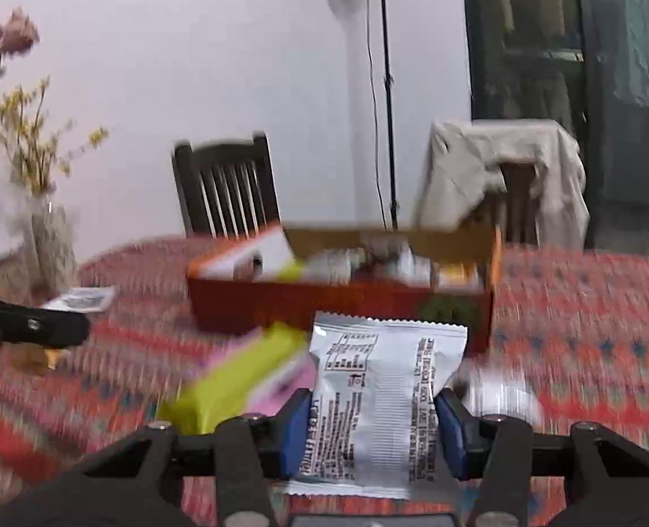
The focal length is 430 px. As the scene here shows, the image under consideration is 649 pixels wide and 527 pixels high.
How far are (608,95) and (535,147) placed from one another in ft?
3.096

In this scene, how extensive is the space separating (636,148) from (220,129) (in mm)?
1834

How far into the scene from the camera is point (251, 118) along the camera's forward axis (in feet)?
4.311

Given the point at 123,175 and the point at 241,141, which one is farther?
the point at 241,141

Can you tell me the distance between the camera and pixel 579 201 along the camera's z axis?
1078 mm

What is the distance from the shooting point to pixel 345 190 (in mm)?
1987

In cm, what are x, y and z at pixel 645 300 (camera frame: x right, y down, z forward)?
(38.3, 3.7, 40.3)

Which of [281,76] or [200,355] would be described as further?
[281,76]

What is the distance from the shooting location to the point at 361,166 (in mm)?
2039

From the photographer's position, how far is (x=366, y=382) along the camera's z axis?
4.91 inches

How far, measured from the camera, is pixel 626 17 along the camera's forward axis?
1.388 metres

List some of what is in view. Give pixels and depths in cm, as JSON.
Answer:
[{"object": "silver packet", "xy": [382, 400], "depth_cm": 12.0}]

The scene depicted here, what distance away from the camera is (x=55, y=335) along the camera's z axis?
24.8 centimetres

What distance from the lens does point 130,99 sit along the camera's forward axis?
881 mm

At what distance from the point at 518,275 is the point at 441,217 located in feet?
2.541

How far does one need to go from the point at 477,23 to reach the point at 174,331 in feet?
6.242

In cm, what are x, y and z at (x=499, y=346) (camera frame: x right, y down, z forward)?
(15.8, 7.5, 35.8)

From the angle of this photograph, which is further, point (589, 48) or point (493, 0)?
point (493, 0)
